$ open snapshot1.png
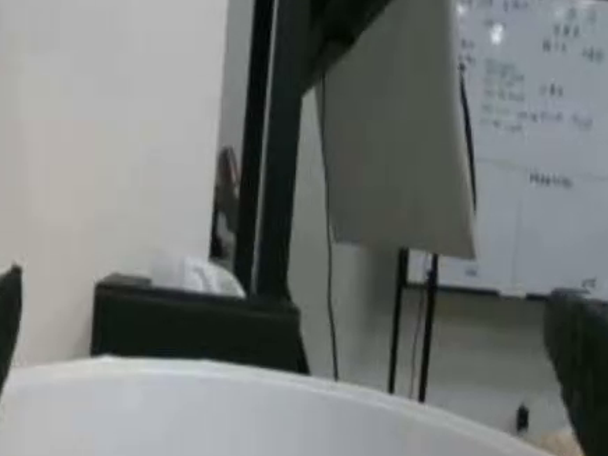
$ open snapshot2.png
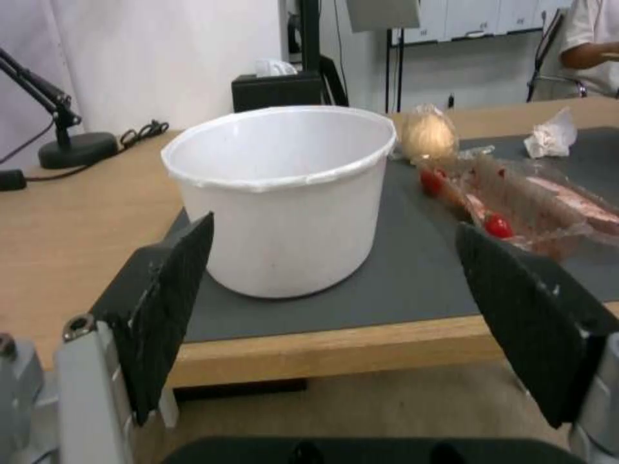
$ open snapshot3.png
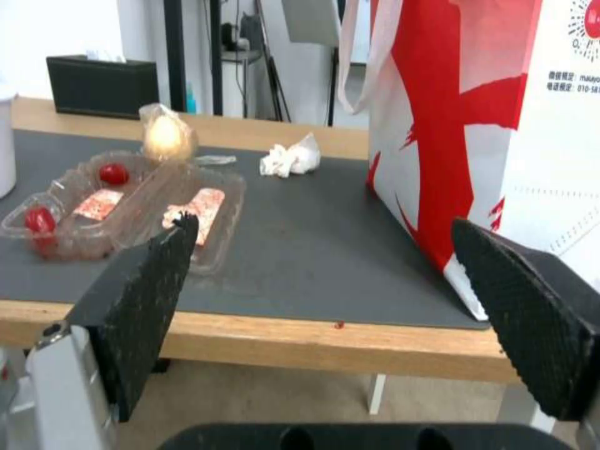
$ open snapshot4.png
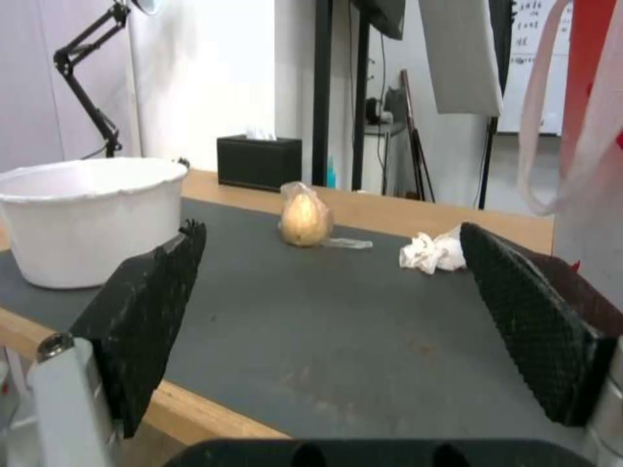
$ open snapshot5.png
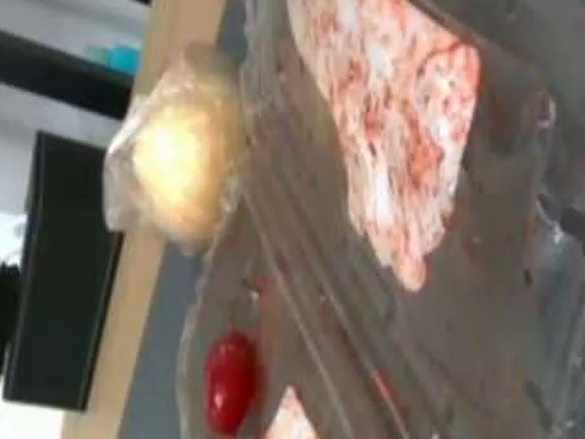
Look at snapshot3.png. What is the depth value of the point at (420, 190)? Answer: It's roughly 0.32 metres from the lens.
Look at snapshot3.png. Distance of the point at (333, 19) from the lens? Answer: Somewhere near 1.62 metres.
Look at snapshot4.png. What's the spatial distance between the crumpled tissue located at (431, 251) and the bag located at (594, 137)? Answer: The distance is about 0.26 metres.
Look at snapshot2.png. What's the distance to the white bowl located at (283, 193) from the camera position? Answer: 0.24 metres, roughly.
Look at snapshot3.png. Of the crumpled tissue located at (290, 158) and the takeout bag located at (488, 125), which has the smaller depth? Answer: The takeout bag is closer to the camera.
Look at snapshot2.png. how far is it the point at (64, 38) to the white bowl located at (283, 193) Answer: About 0.84 metres, straight-line.
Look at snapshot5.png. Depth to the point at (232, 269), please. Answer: The camera is 0.32 metres from the point at (232, 269).
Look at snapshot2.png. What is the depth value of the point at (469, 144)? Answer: Around 0.56 metres.
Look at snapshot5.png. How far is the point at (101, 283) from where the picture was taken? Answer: I'd say 0.64 metres.
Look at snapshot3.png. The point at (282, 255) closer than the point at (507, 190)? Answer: No
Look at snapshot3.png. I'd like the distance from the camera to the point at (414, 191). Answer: I'd say 0.34 metres.
